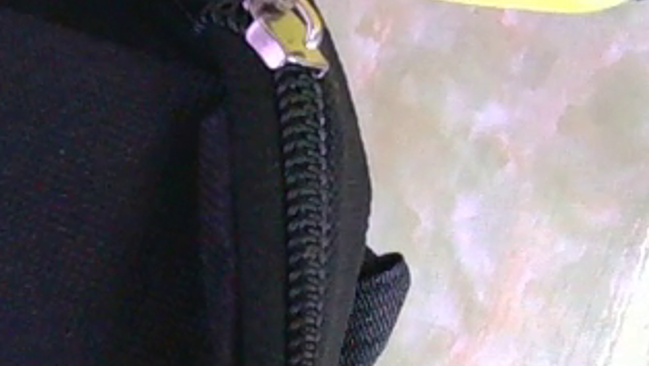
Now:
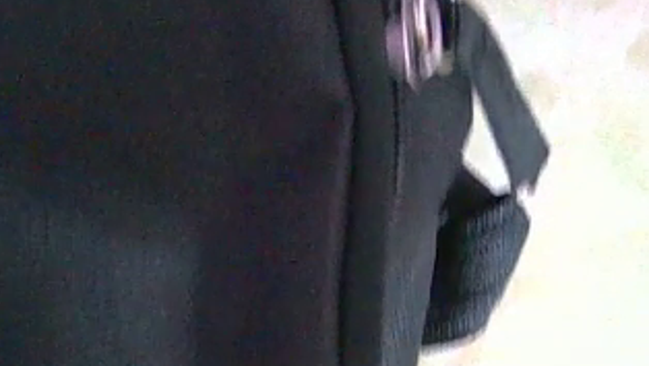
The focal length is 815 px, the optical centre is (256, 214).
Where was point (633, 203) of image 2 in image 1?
[567, 244]
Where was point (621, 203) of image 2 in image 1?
[557, 244]
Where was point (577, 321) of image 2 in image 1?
[530, 341]
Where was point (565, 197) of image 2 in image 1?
[515, 240]
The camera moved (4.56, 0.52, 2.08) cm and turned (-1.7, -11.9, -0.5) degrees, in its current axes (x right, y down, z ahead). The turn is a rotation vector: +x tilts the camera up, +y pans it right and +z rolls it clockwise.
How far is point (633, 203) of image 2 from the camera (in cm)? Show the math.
Same point in image 1: (567, 244)
Lens distortion: small
Without the rotation = (567, 244) rotated by (1.7, 11.9, 0.5) degrees = (780, 226)
Shift in x = 780 - 633 = 147 px
Pixels from centre = 780 - 256 = 524 px
Depth = (focal length * move right - pixels from centre * move ahead) / shift = (815 * 4.56 - 524 * 2.08) / 147 = (3716.4 - 1089.92) / 147 = 2626.48 / 147 = 17.9 cm
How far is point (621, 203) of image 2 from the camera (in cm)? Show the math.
Same point in image 1: (557, 244)
Lens distortion: small
Without the rotation = (557, 244) rotated by (1.7, 11.9, 0.5) degrees = (768, 225)
Shift in x = 768 - 621 = 147 px
Pixels from centre = 768 - 256 = 512 px
Depth = (focal length * move right - pixels from centre * move ahead) / shift = (815 * 4.56 - 512 * 2.08) / 147 = (3716.4 - 1064.96) / 147 = 2651.44 / 147 = 18.0 cm
